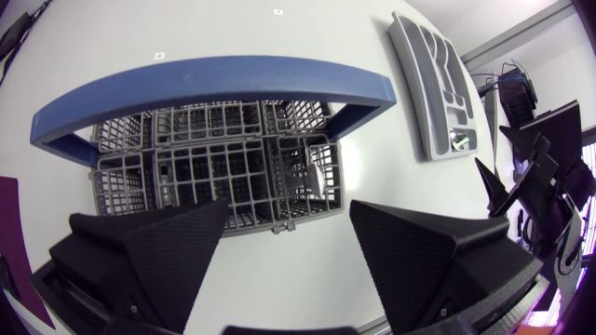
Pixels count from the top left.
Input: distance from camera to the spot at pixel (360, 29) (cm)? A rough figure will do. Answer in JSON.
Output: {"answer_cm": 40}
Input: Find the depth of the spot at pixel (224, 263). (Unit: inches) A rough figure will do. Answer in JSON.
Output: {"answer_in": 10}
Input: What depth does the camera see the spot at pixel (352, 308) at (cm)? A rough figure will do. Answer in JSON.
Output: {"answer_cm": 28}
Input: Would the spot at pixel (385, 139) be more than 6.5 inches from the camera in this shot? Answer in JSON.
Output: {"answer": true}
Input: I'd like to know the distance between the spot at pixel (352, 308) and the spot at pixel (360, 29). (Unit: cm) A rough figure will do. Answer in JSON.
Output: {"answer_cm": 57}
